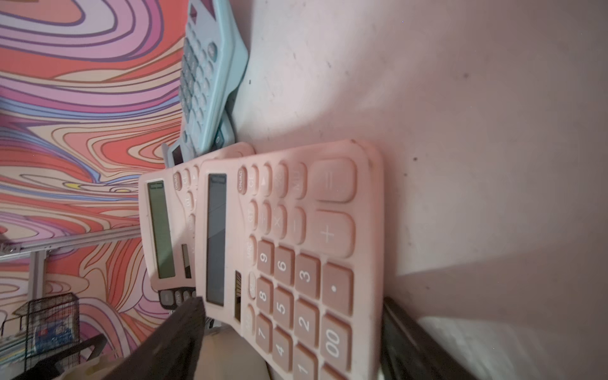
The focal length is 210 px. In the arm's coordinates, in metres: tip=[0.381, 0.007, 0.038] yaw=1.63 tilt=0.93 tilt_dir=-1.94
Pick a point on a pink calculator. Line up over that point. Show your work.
Pink calculator: at (290, 238)
Spot straight below the gripper: (297, 309)
Offset right in the image ≈ -0.009 m
Offset up in the image ≈ 0.029 m
Image right, in the arm's axes = (cos(yaw), sin(yaw)) = (cos(1.63), sin(1.63)) = (-0.059, 0.998)
Image up, in the arm's axes = (-sin(yaw), cos(yaw)) = (-0.998, -0.059)
Move = offset right · image right + offset up · image up = -0.009 · (-0.059, 0.998) + 0.029 · (-0.998, -0.059) = (-0.028, -0.011) m
Goal = tip + move = (0.381, 0.007) + (-0.028, -0.011) = (0.353, -0.004) m
Distance to move = √((-0.028)² + (-0.011)²) = 0.030 m
Lined up already (within 0.02 m)? 0.030 ≥ 0.02, so no
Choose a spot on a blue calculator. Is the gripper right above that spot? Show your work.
Blue calculator: at (214, 60)
Spot straight below the gripper: (297, 309)
Offset right in the image ≈ -0.115 m
Offset up in the image ≈ 0.137 m
Image right, in the arm's axes = (cos(yaw), sin(yaw)) = (cos(1.63), sin(1.63)) = (-0.059, 0.998)
Image up, in the arm's axes = (-sin(yaw), cos(yaw)) = (-0.998, -0.059)
Move = offset right · image right + offset up · image up = -0.115 · (-0.059, 0.998) + 0.137 · (-0.998, -0.059) = (-0.130, -0.123) m
Goal = tip + move = (0.381, 0.007) + (-0.130, -0.123) = (0.251, -0.116) m
Distance to move = √((-0.130)² + (-0.123)²) = 0.179 m
Lined up (within 0.02 m)? 0.179 ≥ 0.02, so no
